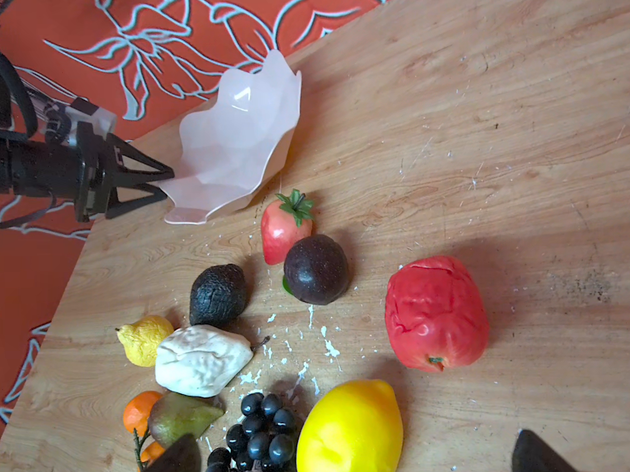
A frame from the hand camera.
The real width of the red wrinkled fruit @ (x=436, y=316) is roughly 65 mm.
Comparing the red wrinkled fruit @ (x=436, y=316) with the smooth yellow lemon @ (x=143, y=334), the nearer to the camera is the red wrinkled fruit.
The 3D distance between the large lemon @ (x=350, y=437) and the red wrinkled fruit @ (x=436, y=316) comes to 91 mm.
